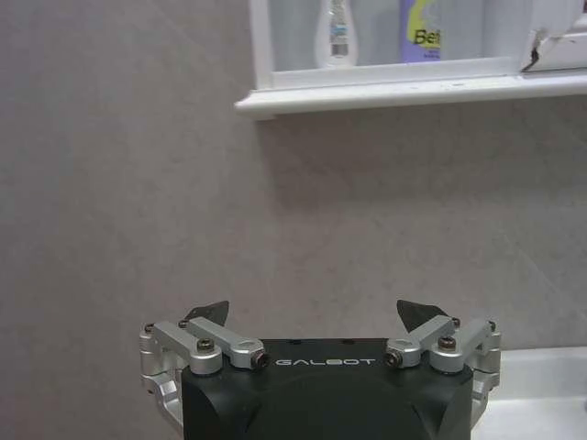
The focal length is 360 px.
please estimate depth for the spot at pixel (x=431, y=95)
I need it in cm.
Roughly 36.2 centimetres.
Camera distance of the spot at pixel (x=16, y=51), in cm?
Roughly 47.2 centimetres.
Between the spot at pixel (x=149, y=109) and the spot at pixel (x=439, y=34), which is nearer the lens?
The spot at pixel (x=439, y=34).
